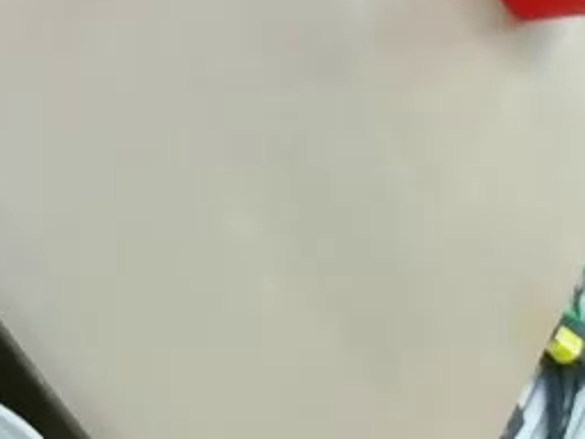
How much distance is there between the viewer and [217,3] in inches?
13.01

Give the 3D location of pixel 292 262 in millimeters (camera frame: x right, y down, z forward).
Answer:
(0, 18, 342)

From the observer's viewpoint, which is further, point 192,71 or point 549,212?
point 549,212

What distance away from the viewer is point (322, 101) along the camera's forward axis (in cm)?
36.8

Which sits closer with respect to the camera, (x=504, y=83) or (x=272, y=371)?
(x=272, y=371)

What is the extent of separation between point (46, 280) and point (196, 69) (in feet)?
0.348

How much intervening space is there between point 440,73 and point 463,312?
4.94 inches

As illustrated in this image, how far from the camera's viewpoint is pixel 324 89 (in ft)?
1.210

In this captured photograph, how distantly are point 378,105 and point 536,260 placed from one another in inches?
5.86

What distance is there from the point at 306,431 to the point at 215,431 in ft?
0.155

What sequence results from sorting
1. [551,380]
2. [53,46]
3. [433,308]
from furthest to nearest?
[551,380], [433,308], [53,46]

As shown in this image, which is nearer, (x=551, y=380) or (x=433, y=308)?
(x=433, y=308)

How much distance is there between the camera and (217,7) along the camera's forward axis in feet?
1.083

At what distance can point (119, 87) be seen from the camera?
0.292m

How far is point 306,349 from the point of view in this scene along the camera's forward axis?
0.341 m

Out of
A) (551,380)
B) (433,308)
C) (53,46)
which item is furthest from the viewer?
(551,380)

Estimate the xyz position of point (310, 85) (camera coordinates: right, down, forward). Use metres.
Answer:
(0.009, -0.059, 0.363)

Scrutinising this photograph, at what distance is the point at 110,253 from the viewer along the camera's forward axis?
0.282 meters

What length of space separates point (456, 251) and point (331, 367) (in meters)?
0.108

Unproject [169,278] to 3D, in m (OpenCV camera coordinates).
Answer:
(-0.045, 0.022, 0.298)

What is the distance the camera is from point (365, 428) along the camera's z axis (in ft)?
1.178

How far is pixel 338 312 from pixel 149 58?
5.36 inches

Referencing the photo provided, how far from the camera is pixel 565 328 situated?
0.676 metres
